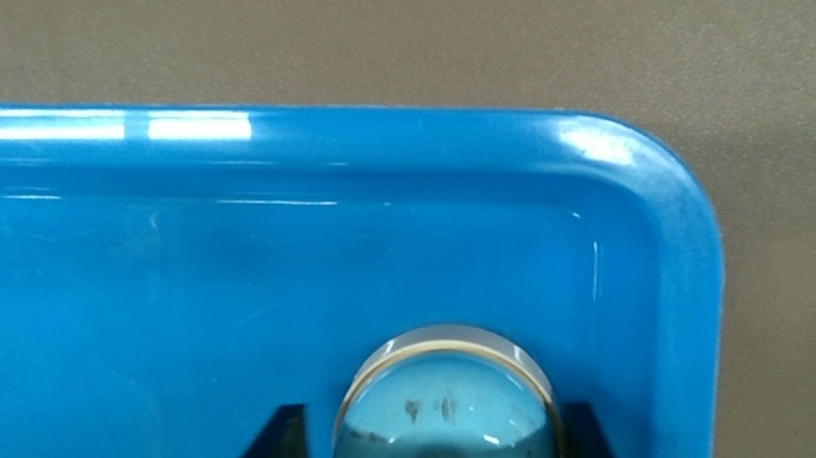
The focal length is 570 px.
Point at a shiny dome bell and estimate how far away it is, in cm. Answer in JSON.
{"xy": [446, 435], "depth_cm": 12.9}
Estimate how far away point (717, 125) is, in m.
0.156
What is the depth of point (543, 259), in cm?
15.9
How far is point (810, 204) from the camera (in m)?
0.157
